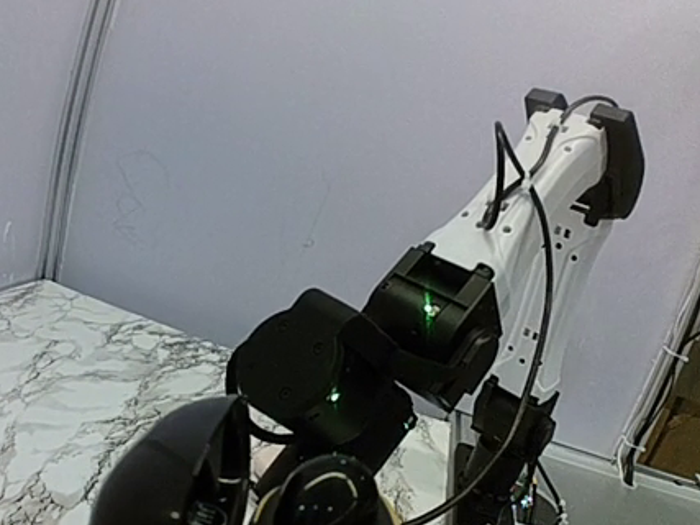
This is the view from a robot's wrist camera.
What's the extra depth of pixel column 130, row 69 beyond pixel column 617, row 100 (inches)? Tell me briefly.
Around 5.1 inches deeper.
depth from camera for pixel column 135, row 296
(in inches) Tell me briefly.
34.7 inches or so.
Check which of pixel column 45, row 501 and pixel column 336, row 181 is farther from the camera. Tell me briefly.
I think pixel column 336, row 181.
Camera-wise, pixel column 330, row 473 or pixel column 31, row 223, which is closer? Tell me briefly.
Pixel column 330, row 473, by the look of it.
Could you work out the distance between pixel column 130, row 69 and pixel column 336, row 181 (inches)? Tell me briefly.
About 15.6 inches, straight-line.
